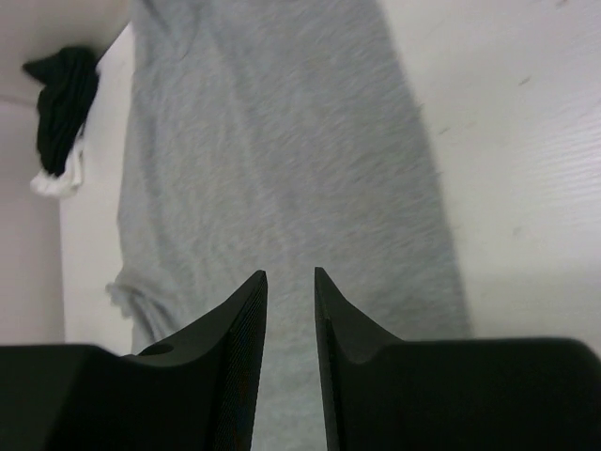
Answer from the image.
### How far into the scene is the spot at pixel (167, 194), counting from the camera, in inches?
15.8

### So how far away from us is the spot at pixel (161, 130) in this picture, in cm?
41.4

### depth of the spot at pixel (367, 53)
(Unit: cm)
23.3

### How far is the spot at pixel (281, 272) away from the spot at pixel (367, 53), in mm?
163

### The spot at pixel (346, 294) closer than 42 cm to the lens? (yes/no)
yes

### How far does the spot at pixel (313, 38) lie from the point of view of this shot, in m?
0.264

